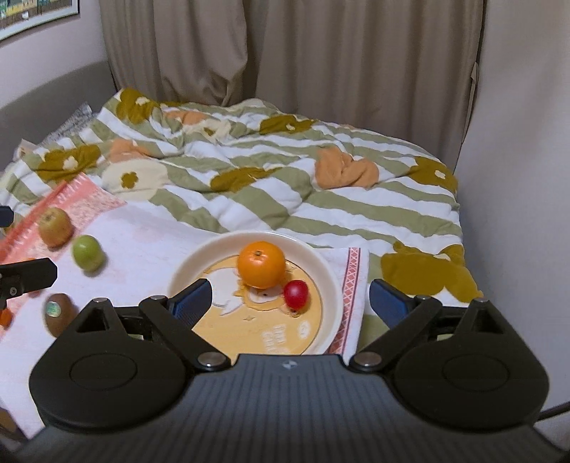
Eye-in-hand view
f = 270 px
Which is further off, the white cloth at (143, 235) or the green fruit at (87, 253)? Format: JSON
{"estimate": "white cloth"}

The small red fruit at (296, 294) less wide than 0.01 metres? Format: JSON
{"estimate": false}

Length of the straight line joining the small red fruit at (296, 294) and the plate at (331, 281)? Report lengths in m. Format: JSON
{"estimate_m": 0.04}

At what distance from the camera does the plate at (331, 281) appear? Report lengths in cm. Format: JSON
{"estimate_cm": 30}

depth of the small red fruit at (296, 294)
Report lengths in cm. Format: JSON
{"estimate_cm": 29}

